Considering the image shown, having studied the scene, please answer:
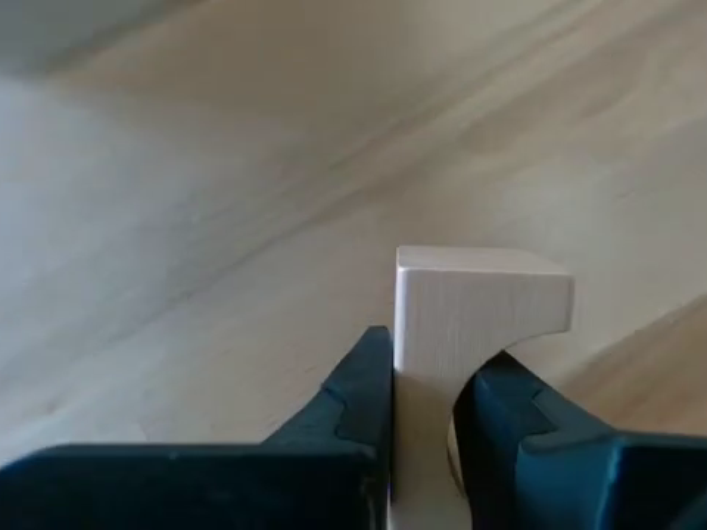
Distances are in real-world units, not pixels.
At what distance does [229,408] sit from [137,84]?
91mm

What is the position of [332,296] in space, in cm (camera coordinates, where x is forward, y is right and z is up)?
(13.2, -0.6, -0.9)

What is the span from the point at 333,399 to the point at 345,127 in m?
0.082

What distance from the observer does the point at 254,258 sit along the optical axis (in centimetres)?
13.2

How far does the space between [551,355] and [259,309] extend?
82 mm

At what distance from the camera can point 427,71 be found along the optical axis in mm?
128

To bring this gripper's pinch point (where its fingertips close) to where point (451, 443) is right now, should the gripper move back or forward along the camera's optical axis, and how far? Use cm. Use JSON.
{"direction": "back", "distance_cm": 2.1}

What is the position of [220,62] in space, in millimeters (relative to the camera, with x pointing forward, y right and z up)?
(129, -35, 54)

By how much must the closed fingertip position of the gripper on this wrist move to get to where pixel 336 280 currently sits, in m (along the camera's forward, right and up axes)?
(0.023, -0.020, 0.016)

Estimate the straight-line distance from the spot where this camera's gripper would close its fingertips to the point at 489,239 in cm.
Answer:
4.1

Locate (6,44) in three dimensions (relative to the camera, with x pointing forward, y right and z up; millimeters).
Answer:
(130, -91, 58)

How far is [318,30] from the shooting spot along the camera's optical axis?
129 millimetres

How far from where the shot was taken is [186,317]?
133 mm

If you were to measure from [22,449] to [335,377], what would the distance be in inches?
4.35

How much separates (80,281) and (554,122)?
13.7 centimetres

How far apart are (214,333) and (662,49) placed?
146 mm

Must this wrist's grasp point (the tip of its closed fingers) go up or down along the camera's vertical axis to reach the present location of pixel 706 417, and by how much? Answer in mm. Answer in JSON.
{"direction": "down", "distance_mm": 24}

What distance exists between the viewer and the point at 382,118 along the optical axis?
12.9 cm

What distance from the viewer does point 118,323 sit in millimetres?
134

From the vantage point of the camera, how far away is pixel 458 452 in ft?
0.287

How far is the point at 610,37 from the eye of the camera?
127 mm

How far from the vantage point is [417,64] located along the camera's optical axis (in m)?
0.128
